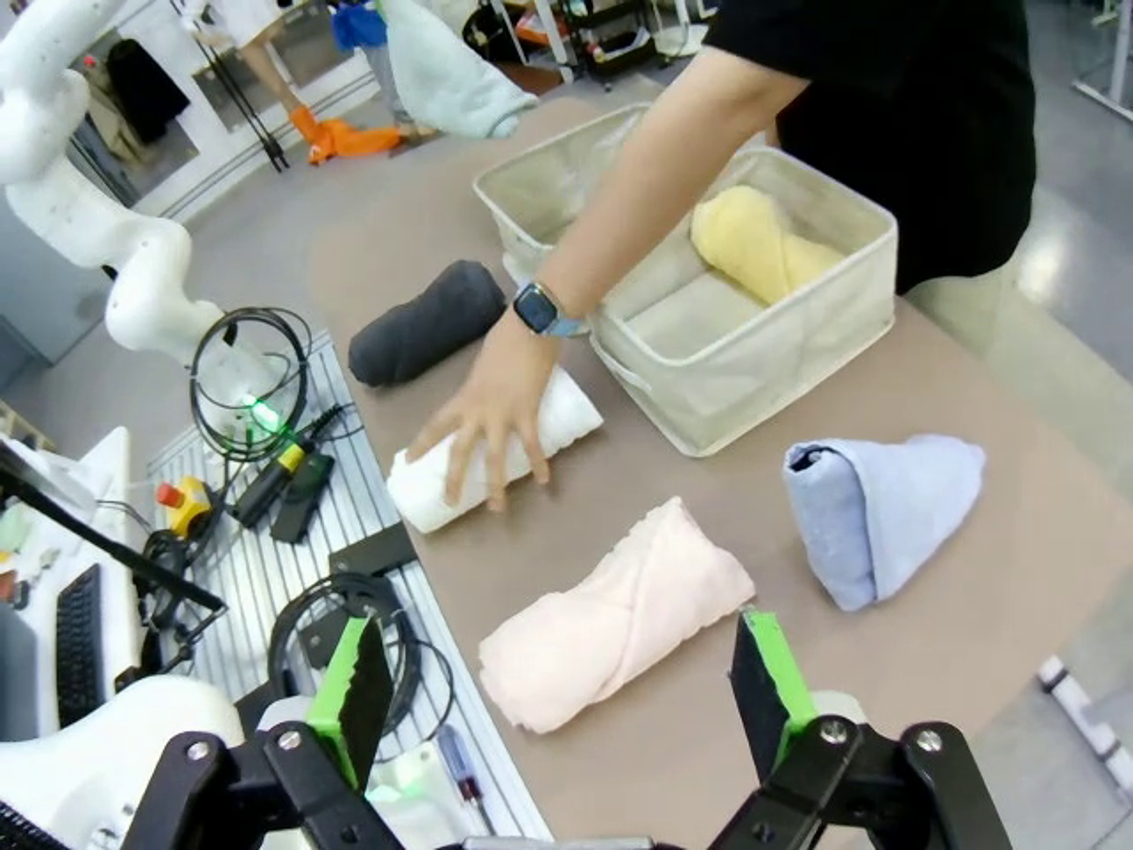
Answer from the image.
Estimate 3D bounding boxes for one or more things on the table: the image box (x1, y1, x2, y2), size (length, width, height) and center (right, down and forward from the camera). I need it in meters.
- blue folded towel: [782, 436, 986, 611]; [0.206, 0.082, 0.186]; [0.263, 0.052, 0.433] m
- pink rolled towel: [480, 498, 756, 733]; [0.216, 0.084, 0.090]; [0.041, 0.165, 0.498] m

